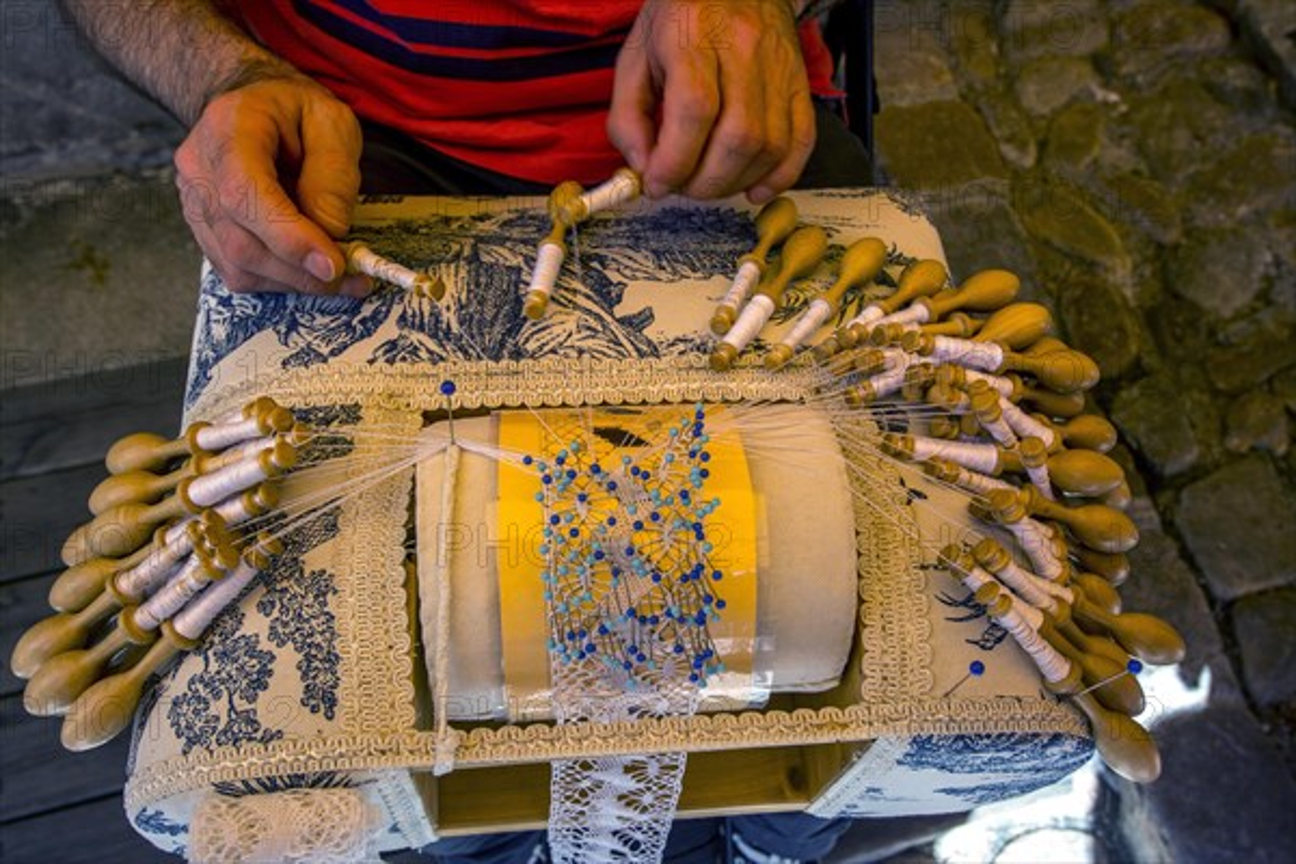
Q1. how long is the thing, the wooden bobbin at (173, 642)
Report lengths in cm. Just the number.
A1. 12.5

